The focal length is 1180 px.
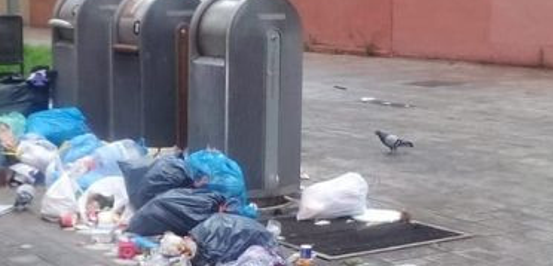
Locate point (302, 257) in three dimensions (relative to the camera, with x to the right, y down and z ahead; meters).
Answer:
(0.15, 0.70, 6.59)

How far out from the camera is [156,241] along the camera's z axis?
6.75 m

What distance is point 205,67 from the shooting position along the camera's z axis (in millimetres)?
7867

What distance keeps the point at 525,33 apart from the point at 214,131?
1199 cm

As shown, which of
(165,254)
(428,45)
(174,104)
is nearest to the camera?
(165,254)

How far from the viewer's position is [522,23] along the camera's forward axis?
1901 centimetres

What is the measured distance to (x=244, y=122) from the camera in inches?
307

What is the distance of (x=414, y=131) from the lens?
1182cm

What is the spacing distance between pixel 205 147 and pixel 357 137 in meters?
3.55

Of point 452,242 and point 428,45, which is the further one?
point 428,45

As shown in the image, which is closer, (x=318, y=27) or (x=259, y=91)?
(x=259, y=91)

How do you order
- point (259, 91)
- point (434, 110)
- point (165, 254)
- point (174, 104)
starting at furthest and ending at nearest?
point (434, 110), point (174, 104), point (259, 91), point (165, 254)

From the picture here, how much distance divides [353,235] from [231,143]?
3.73 feet

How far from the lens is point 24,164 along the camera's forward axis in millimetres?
8886

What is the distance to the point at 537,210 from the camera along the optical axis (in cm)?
801

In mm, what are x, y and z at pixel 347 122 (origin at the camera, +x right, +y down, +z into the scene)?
(739, -106, 12488)

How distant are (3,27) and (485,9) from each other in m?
9.88

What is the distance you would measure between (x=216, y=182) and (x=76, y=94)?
3.56 m

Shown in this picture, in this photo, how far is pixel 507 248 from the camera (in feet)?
22.7

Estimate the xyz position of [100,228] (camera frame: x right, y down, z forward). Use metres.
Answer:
(-1.10, 0.59, 7.29)

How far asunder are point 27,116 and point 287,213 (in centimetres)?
322

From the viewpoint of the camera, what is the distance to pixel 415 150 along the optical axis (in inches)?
414
